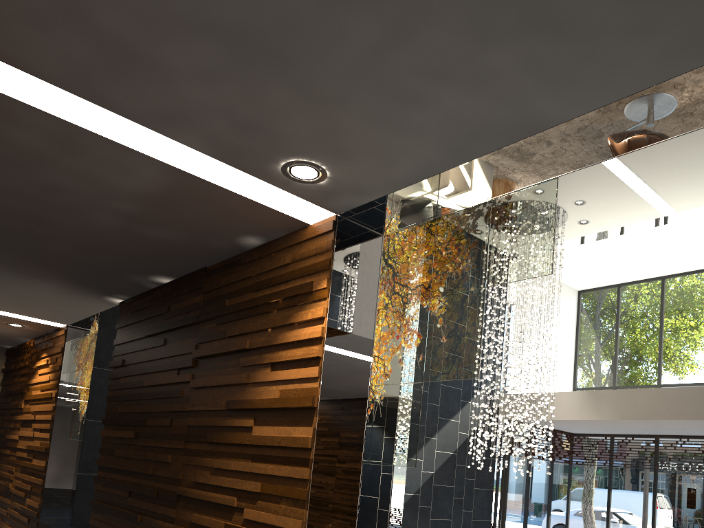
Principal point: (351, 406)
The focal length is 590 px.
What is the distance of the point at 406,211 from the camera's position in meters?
2.71

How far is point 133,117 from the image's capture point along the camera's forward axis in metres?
2.15

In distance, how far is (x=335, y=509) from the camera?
2.77m

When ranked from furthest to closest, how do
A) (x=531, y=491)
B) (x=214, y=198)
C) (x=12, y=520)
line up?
(x=531, y=491) > (x=12, y=520) > (x=214, y=198)

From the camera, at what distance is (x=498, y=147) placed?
6.96ft

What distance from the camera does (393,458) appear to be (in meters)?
4.03

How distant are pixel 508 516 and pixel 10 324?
28.3 ft

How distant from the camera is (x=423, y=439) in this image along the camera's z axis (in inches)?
377

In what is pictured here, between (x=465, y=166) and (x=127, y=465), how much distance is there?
316 centimetres

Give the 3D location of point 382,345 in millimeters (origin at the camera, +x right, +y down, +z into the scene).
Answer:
(220, -439, 4269)

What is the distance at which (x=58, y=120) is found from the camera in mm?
2219

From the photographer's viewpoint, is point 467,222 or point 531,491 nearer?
point 467,222

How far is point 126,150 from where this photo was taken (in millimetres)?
2397

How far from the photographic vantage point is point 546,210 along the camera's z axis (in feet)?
11.1

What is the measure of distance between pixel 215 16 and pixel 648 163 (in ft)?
25.5

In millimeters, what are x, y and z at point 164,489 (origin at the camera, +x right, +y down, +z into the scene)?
(-1200, 530, 3796)

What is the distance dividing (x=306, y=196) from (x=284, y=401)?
37.3 inches

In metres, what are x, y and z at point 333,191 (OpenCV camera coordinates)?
(-0.08, -0.93, 2.58)

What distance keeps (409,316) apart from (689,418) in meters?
6.61

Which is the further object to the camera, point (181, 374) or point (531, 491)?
point (531, 491)

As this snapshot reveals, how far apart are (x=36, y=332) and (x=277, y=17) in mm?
6072

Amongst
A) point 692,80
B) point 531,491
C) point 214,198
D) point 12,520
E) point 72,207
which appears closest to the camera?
point 692,80
